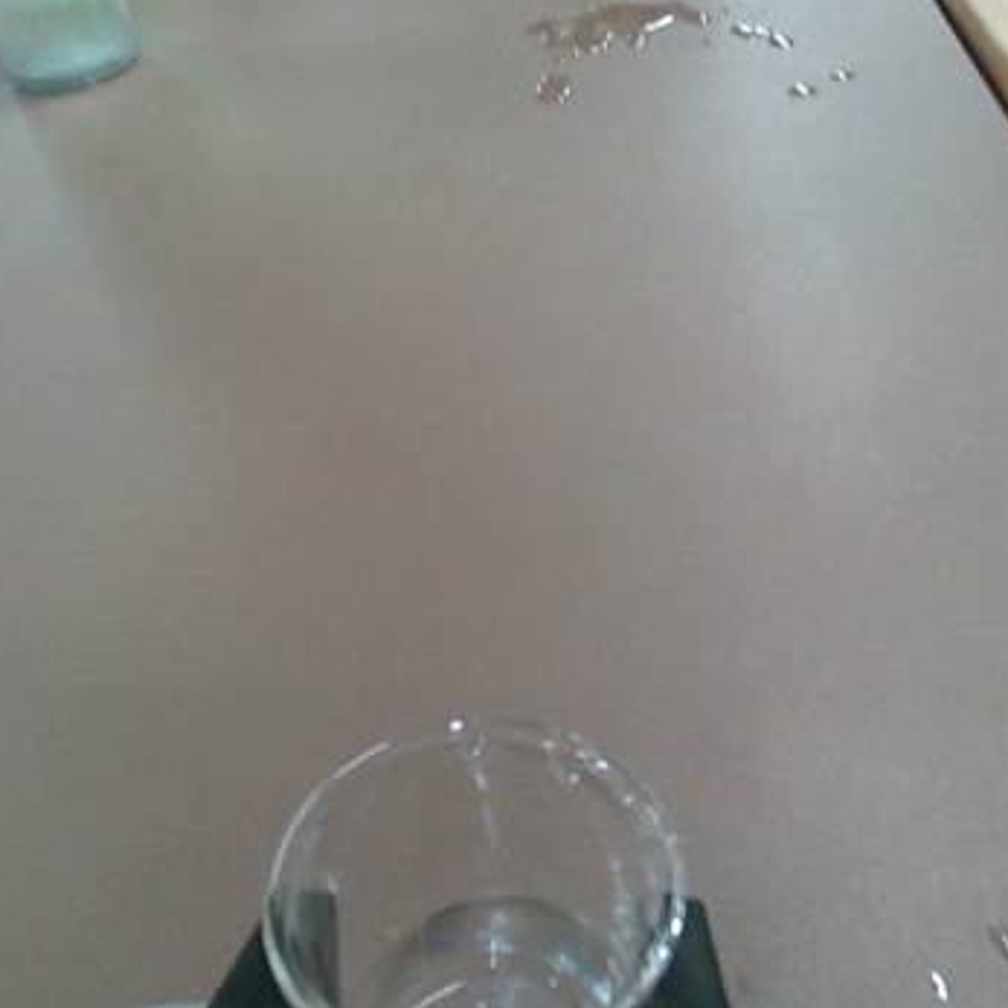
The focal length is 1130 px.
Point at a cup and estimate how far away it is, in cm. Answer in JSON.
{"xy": [474, 916], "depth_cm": 18.4}
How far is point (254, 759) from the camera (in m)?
0.245
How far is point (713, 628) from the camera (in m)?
0.258
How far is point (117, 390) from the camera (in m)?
0.358
